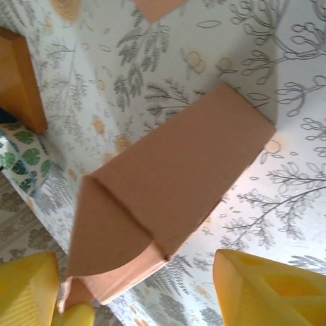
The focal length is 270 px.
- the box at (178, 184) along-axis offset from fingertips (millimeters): 23
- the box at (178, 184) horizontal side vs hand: right
